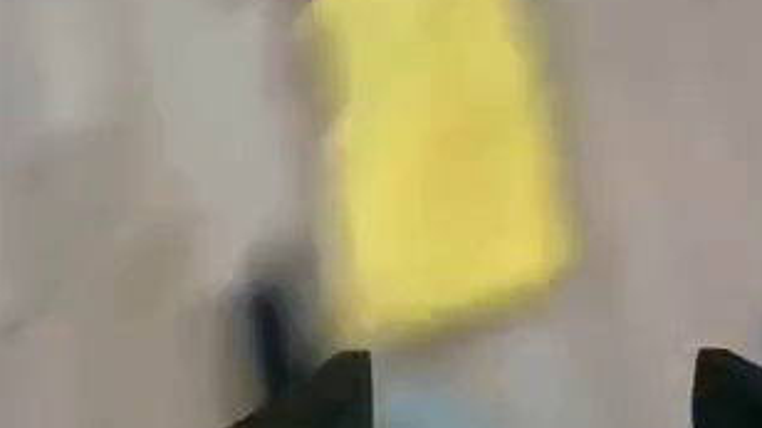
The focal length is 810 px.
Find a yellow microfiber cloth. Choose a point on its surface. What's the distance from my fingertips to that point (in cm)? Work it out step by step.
Where the fingertips would meet: at (547, 390), depth: about 10.9 cm
Yellow microfiber cloth: at (451, 223), depth: about 40.0 cm
Ahead = object depth - fingertip depth = 40.0 - 10.9 = 29.1 cm
Right of the fingertips: about -2.0 cm
Down from the fingertips: about -3.3 cm
Distance = sqrt(ahead^2 + right^2 + down^2) = sqrt(29.1^2 + (-2.0)^2 + (-3.3)^2) = 29.4 cm
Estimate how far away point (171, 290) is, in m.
0.420
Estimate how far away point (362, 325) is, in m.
0.398
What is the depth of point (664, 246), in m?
0.426
